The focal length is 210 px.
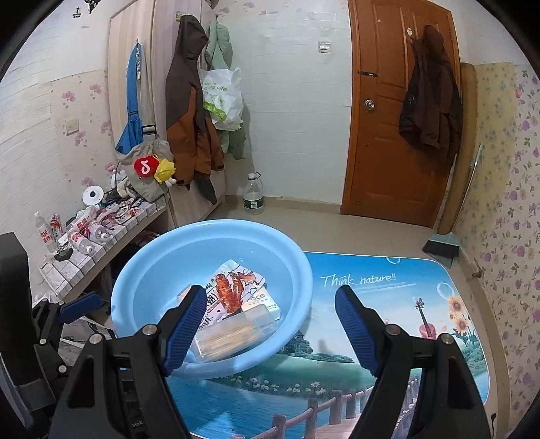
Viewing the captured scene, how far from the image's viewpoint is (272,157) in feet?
5.05

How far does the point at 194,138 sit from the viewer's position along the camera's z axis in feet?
3.00

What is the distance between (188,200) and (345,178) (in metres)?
1.15

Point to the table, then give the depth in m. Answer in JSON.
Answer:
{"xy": [387, 304], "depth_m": 0.295}

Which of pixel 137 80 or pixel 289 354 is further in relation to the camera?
pixel 137 80

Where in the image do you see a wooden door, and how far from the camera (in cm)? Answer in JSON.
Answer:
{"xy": [398, 111], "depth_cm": 106.9}

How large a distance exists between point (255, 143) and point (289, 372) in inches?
61.14

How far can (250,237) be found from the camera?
32.9cm

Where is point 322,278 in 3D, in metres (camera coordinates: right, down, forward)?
(0.094, 0.084, 0.357)

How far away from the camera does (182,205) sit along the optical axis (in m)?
1.19

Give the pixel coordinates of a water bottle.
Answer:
(253, 196)

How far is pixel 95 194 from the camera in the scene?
0.84 m

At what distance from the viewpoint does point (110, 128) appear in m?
0.88

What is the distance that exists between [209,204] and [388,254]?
4.359 feet

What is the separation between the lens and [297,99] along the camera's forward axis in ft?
4.05

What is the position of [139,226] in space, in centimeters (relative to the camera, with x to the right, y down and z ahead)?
(-63.4, -2.7, 86.0)

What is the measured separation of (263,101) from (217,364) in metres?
1.57

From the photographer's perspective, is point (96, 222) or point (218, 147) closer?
point (96, 222)

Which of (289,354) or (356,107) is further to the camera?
(356,107)

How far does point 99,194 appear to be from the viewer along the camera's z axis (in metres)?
0.85
